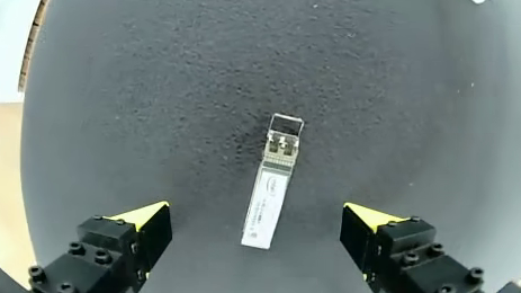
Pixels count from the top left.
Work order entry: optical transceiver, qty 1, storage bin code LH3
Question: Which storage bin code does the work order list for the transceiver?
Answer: Bin code LH3

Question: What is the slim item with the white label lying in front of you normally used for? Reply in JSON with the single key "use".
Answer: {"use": "plugging into network equipment to send and receive data over fiber optic cable"}

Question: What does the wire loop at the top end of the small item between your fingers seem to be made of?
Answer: Metal

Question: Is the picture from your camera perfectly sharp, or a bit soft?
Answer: It is a bit soft, with the fine print on the label too blurry to read easily.

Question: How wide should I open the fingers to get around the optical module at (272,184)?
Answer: About 15 mm.

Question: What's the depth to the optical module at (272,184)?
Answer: About 103 mm.

